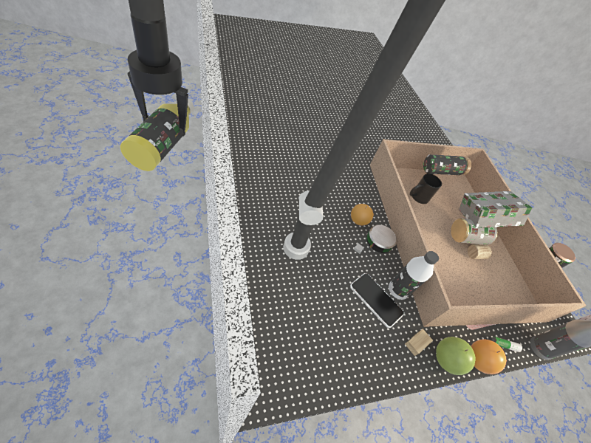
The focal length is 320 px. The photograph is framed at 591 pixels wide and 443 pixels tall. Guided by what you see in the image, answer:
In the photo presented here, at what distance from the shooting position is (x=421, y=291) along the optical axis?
33.52 inches

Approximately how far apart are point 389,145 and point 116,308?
59.01 inches

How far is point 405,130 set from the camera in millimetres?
1372

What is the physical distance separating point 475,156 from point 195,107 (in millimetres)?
2232

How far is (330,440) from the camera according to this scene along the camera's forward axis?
1.453 m

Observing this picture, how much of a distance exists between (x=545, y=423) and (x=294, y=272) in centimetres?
179.4

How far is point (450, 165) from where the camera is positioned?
1.050 metres

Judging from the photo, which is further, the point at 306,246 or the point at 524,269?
the point at 524,269

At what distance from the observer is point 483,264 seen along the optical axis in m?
0.999

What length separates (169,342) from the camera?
156.8cm

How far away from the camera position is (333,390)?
2.308ft

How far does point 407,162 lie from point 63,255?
179.0cm

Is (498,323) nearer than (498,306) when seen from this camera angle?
No

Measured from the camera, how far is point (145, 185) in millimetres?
2107

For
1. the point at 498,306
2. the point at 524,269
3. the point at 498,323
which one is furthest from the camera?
the point at 524,269

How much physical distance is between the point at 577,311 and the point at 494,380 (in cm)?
92.9

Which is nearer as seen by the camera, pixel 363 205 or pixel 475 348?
pixel 475 348

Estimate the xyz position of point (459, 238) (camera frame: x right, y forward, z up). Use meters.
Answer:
(0.495, 0.970, -0.050)

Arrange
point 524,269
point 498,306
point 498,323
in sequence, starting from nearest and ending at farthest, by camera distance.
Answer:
point 498,306 < point 498,323 < point 524,269

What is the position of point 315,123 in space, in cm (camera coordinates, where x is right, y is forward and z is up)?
(7.8, 127.7, 38.8)

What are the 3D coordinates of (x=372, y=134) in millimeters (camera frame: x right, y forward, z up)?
(314, 1310, 356)

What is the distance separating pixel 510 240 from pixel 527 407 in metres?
1.263

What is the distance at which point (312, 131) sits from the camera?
1.246 m
